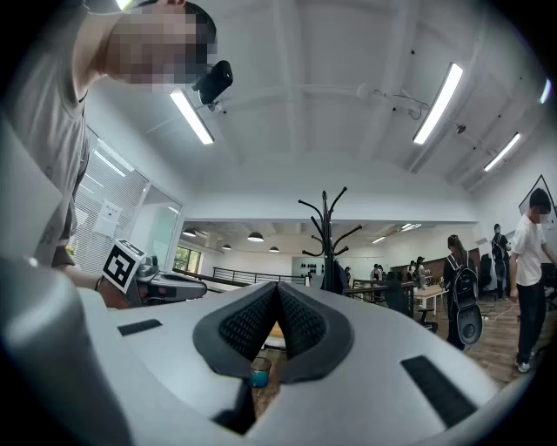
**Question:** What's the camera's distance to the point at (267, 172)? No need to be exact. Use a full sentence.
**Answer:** The point at (267, 172) appears at a camera distance of 2.8 metres.

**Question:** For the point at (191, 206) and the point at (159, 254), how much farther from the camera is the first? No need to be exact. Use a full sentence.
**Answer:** The extra depth of the point at (191, 206) over the point at (159, 254) is 0.8 metres.

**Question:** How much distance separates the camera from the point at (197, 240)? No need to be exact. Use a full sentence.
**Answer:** The z-distance from the camera to the point at (197, 240) is 5.3 metres.

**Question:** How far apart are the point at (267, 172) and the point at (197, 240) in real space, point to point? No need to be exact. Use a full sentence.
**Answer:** The distance from the point at (267, 172) to the point at (197, 240) is 4.7 metres.

